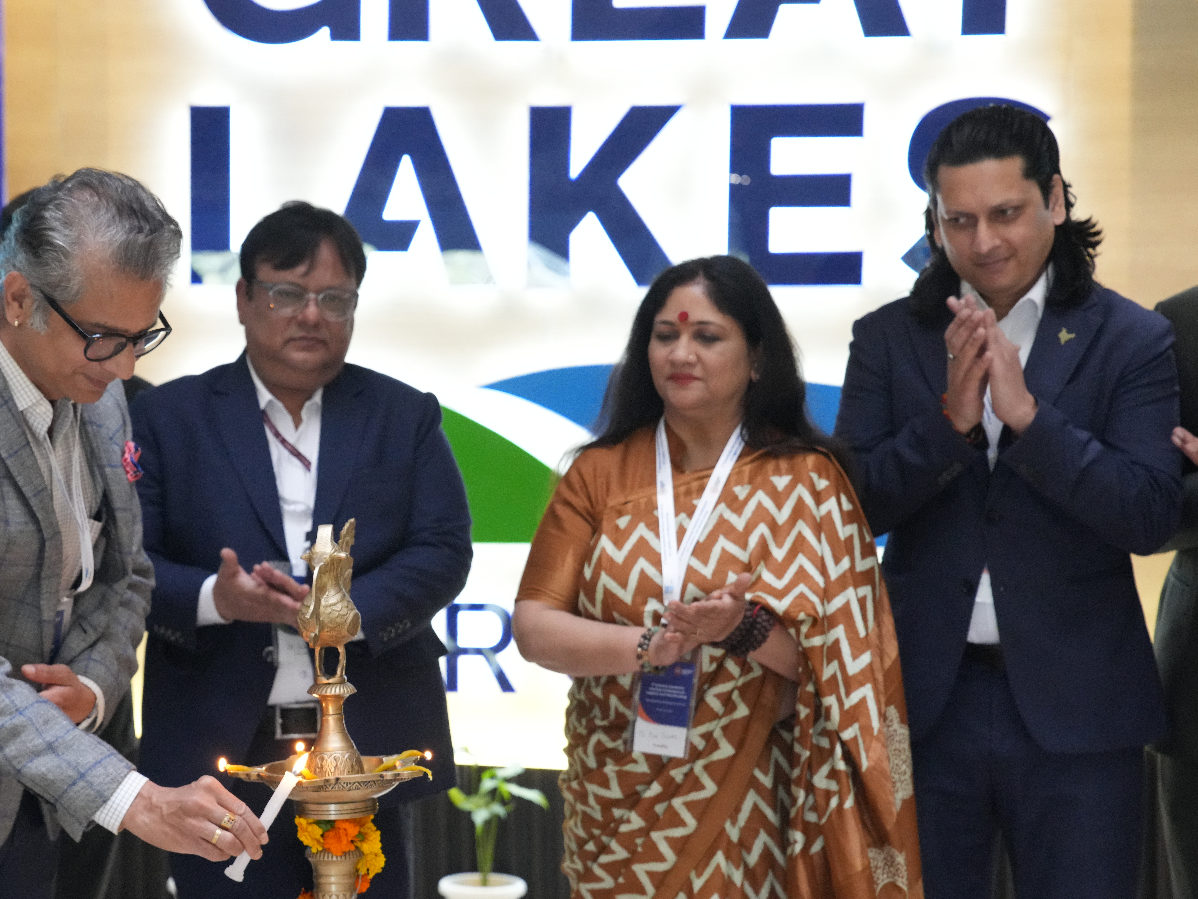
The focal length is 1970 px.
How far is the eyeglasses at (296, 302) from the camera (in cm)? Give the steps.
Edges: (255, 285), (357, 296)
True span ≈ 15.0 cm
Span in pixels = √((357 - 255)² + (296 - 285)²) = 103 px
Depth = focal length × true span / span in pixels = 1970 × 15.0 / 103 = 286.9 cm
